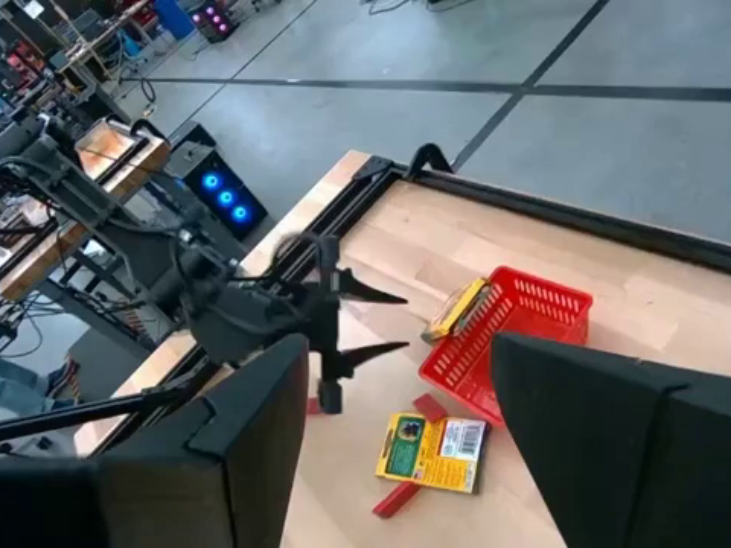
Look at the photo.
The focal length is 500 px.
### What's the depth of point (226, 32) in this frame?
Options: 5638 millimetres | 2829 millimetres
5638 millimetres

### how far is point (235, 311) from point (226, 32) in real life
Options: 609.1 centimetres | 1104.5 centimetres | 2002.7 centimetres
609.1 centimetres

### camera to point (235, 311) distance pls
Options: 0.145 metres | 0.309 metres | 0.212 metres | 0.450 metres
0.450 metres

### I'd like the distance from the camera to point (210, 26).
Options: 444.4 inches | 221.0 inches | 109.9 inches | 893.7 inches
221.0 inches

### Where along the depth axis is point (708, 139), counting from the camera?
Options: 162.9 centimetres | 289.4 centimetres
162.9 centimetres

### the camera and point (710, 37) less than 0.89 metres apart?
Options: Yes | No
No

